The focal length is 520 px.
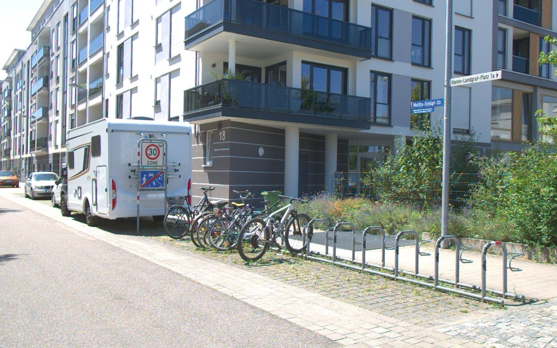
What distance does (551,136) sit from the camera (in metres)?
10.1

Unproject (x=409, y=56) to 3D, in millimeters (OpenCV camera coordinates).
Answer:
(6053, -5191, 24016)

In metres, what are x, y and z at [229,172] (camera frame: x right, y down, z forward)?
(-1.81, -0.04, 19.02)

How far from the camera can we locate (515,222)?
10.7m

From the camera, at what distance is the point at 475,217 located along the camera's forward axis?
10.9 meters

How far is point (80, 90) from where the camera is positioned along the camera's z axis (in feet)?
131

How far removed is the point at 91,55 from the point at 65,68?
10.6 m

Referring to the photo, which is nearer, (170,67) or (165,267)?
(165,267)

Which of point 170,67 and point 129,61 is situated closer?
point 170,67

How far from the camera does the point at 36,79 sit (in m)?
58.2

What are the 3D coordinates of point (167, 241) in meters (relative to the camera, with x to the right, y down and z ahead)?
(-2.37, 1.37, 11.01)

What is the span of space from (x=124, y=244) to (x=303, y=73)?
16.7m

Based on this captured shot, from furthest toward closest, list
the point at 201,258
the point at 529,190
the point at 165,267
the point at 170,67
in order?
the point at 170,67, the point at 529,190, the point at 201,258, the point at 165,267

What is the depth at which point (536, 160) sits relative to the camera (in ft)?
32.1

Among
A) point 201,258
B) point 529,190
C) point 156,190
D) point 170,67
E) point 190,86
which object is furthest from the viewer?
point 170,67

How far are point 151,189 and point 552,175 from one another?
916 cm

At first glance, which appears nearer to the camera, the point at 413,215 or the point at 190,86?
the point at 413,215

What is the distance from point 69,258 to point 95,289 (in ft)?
8.64

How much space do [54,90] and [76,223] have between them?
37.7m

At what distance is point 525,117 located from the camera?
3189cm

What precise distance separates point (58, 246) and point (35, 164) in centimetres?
5177

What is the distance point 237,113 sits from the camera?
60.2ft

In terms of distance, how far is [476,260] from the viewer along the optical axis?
8.52 metres
